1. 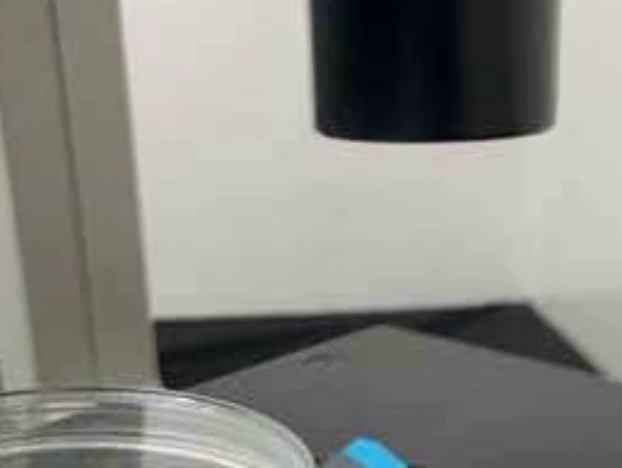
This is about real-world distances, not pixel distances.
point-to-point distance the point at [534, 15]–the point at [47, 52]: 16 centimeters
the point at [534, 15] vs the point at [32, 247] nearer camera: The point at [534, 15]
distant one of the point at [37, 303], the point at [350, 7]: The point at [37, 303]
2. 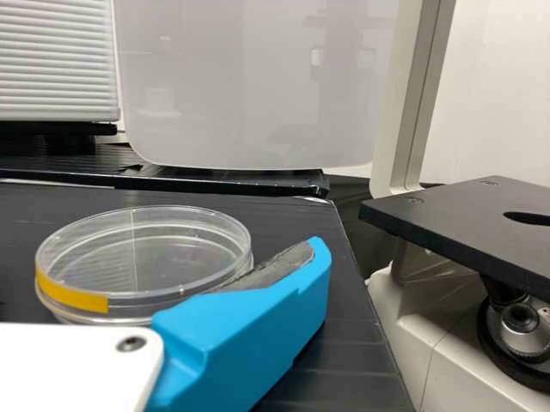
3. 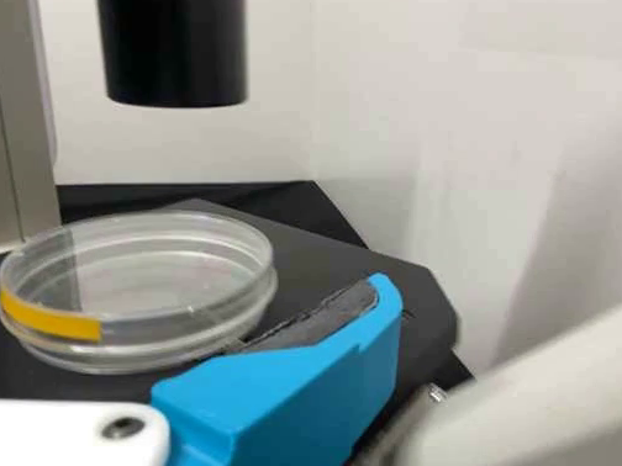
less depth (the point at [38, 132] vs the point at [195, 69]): The point at [195, 69]
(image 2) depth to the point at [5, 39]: 50 centimeters
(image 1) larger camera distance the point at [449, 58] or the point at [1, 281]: The point at [1, 281]
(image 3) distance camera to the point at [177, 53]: 17 centimeters
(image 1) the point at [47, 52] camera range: 32 centimeters
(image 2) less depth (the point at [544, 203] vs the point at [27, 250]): The point at [27, 250]
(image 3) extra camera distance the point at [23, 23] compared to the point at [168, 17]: 11 centimeters
